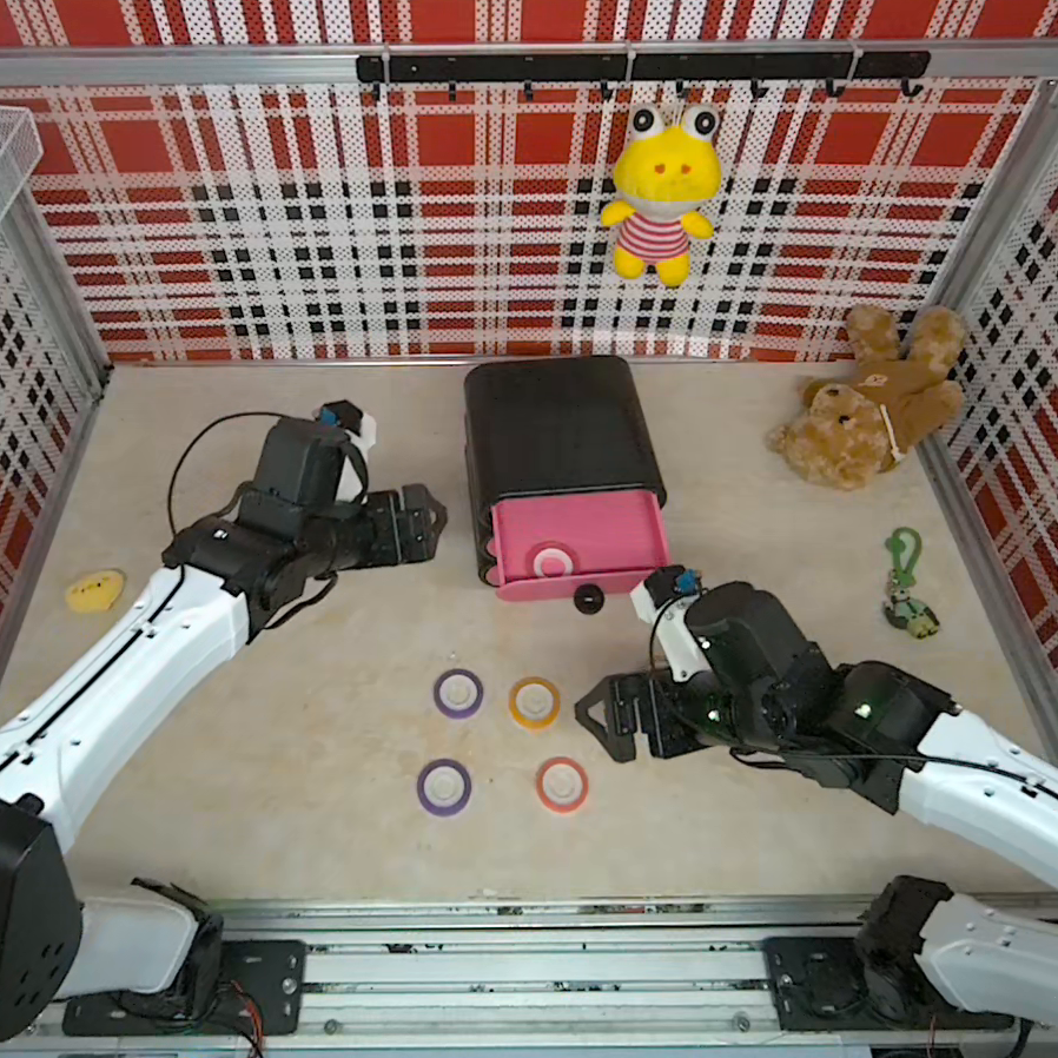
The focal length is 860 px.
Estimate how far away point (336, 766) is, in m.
0.883
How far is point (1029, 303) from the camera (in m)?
1.026
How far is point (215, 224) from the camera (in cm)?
111.5
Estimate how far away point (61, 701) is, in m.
0.472
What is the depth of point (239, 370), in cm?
129.4
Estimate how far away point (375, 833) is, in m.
0.842
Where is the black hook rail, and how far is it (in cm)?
(376, 72), 90.3 cm
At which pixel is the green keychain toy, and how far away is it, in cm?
(906, 541), 105.0 cm
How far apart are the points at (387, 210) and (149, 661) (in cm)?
73.5
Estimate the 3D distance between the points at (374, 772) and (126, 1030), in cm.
29.3
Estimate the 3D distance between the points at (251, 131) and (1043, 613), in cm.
108.0
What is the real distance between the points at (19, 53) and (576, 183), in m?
0.635
